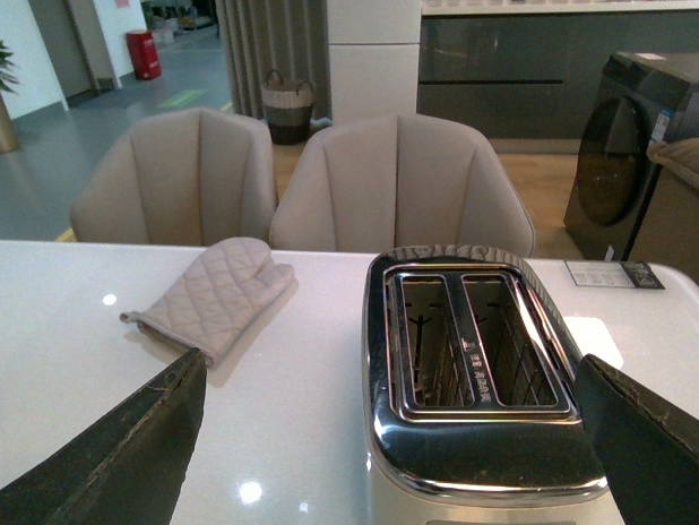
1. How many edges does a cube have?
Twelve edges
2. Is it the case that the toaster at pixel column 477, row 380 lies farther from the camera than the mitt at pixel column 217, row 297? Answer yes or no.
No.
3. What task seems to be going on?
Gripping or moving a toaster
4. what is distance of the spot at column 650, row 455 to the camera
Use inches.
3.0 in.
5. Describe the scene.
A shiny two-slot toaster stands on a glossy white table between two dark gripper fingers, with a quilted oven mitt lying nearby. Two beige padded chairs are on the far side of the table. Behind them are a woven basket, a curtain, grey cabinets and a dark front-loading machine with a round door.
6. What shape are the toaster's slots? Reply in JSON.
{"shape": "rectangular"}
